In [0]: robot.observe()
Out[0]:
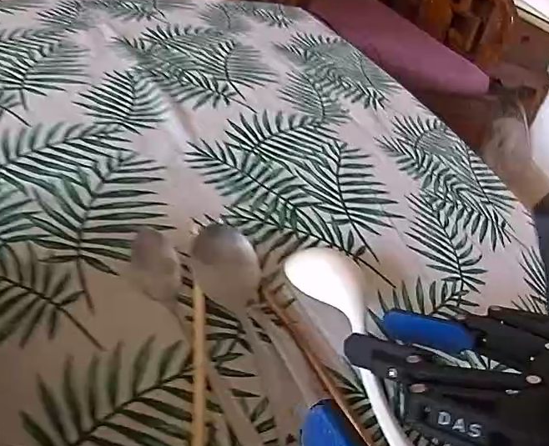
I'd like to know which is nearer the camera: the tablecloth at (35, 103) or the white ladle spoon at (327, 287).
white ladle spoon

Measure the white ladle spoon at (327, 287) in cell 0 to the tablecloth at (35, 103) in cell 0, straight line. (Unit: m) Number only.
0.274

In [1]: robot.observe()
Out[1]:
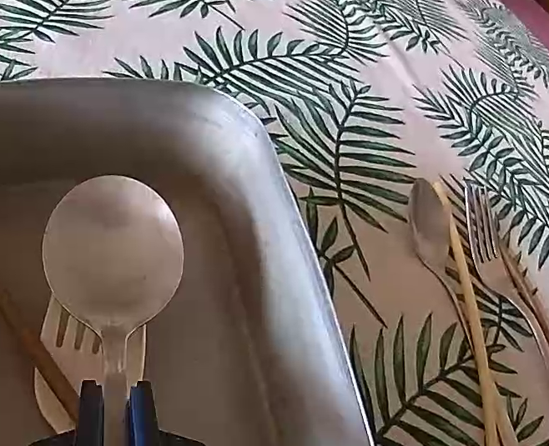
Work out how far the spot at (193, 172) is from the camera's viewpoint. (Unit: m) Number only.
0.199

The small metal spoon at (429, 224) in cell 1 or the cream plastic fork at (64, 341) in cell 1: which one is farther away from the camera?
small metal spoon

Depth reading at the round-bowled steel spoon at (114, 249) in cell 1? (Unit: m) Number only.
0.138

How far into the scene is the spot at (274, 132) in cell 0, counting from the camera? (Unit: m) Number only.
0.450

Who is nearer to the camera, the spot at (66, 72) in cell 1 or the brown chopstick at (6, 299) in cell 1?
brown chopstick at (6, 299) in cell 1

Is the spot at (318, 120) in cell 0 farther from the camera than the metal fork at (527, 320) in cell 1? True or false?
true

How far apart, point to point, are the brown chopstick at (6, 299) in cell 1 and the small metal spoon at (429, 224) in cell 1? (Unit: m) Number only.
0.195

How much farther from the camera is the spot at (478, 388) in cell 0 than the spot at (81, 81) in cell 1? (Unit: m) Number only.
0.052

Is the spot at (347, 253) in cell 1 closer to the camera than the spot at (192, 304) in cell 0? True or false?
true

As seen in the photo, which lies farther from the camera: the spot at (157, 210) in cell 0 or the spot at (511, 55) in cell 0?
spot at (511, 55) in cell 0

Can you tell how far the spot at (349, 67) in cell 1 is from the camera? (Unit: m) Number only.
0.331

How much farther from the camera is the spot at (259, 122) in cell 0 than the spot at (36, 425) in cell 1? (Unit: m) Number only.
0.322

